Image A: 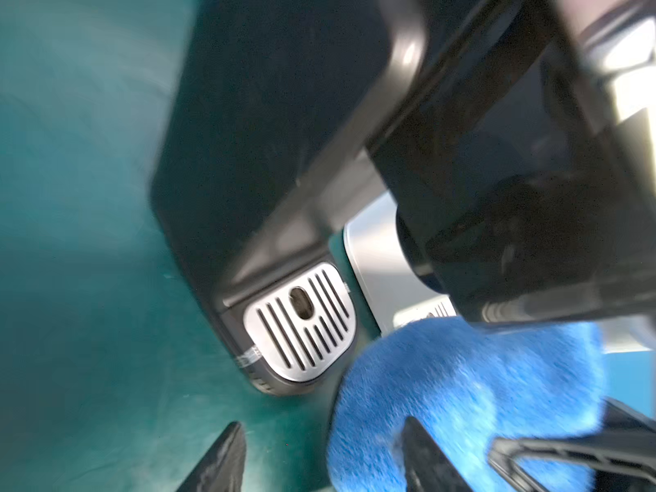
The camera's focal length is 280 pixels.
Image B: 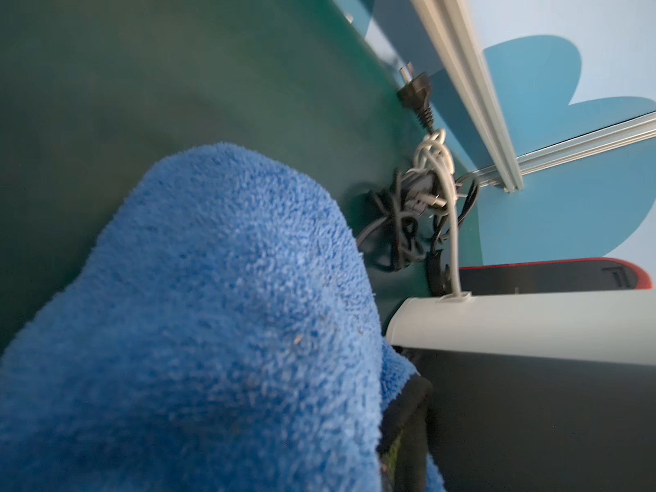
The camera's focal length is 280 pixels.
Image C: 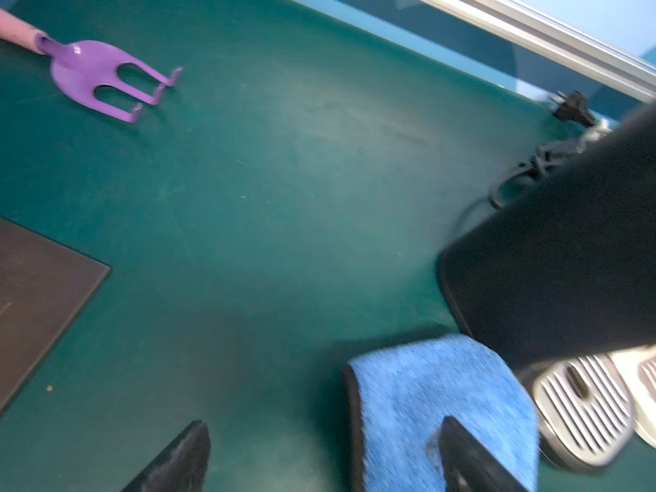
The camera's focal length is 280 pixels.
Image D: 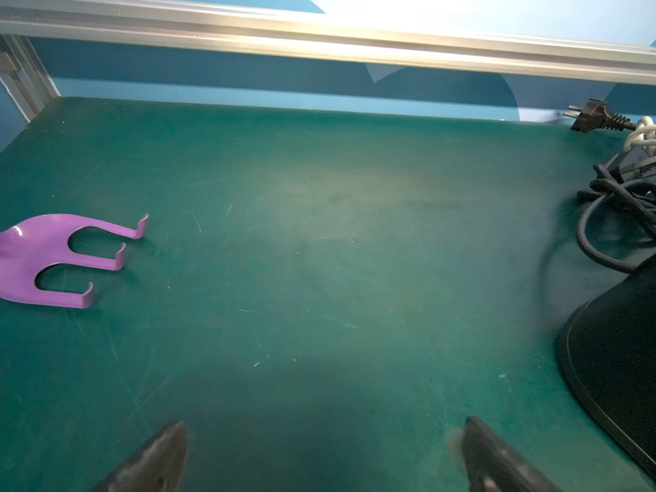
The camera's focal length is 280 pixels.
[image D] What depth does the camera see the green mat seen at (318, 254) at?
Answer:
~20.9 cm
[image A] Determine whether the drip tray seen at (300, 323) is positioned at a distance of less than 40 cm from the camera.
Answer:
yes
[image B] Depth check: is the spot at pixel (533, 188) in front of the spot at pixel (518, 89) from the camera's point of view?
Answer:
no
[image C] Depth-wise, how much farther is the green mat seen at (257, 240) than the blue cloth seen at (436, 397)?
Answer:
~5.6 cm
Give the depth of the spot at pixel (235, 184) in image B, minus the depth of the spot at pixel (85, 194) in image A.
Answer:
-10.4 cm
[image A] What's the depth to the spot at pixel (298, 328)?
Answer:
~20.5 cm
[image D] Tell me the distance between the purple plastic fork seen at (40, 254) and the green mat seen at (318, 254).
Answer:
~18.7 cm
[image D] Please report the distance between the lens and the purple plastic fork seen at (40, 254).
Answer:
~18.0 cm
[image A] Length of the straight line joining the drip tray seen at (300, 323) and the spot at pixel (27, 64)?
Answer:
~24.3 cm
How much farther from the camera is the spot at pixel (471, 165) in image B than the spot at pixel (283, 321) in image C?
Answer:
38.2 cm
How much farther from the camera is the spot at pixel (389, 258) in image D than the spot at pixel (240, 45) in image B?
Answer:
5.8 cm
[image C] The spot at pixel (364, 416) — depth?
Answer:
~15.6 cm
